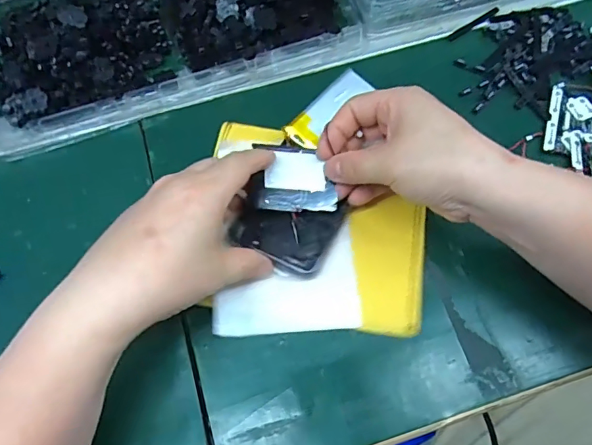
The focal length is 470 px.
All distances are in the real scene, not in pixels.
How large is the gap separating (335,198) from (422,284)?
88 millimetres

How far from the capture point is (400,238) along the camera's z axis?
352 millimetres

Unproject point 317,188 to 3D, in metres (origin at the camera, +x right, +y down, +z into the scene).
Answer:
(0.015, -0.024, 0.337)

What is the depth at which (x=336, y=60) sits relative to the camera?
42.9cm

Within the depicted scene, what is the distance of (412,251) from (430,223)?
0.027 m

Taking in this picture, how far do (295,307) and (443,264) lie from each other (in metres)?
0.113

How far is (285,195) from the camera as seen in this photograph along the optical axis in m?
0.338

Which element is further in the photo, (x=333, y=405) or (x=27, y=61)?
(x=27, y=61)

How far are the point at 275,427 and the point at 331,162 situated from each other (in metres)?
0.180

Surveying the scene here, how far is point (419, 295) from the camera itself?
1.097 feet

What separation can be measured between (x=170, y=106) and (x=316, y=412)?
27.7 centimetres

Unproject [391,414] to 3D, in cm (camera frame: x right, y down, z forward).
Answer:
(6.2, 12.4, 30.5)

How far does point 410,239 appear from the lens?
0.350m

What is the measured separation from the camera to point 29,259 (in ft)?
1.187

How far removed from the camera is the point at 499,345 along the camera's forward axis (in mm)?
320

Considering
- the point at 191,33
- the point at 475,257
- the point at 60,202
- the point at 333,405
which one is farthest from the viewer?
the point at 191,33

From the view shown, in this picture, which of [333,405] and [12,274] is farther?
[12,274]

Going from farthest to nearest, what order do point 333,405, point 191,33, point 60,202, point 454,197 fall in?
point 191,33 > point 60,202 > point 333,405 > point 454,197

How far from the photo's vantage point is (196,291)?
26.6 cm

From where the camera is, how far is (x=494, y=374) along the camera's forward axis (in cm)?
31.3

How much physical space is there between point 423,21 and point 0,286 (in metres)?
0.421

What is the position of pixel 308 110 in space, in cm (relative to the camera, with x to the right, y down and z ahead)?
(1.0, -8.8, 36.9)
